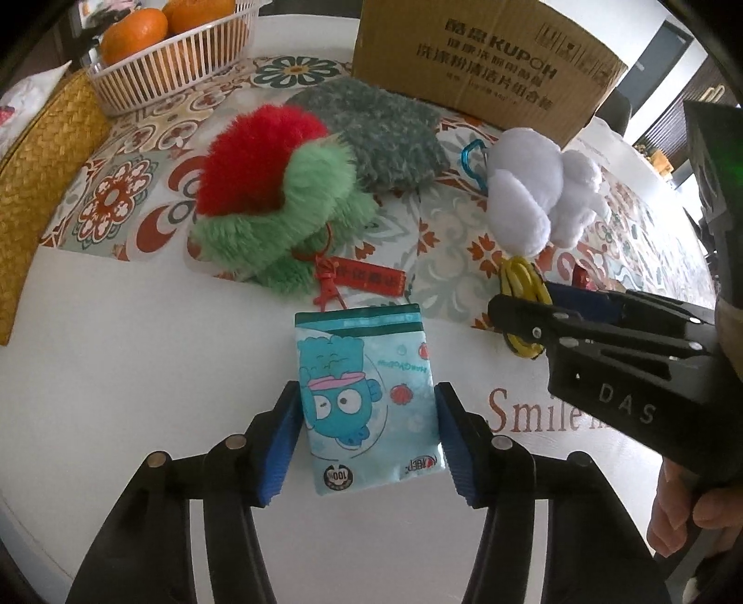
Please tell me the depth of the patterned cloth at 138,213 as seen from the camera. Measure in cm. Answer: 13.8 cm.
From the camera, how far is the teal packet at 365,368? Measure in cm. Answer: 10.7 cm.
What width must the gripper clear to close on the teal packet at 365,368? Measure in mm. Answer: 51 mm.
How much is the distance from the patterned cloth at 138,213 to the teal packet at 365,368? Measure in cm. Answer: 18.3 cm.
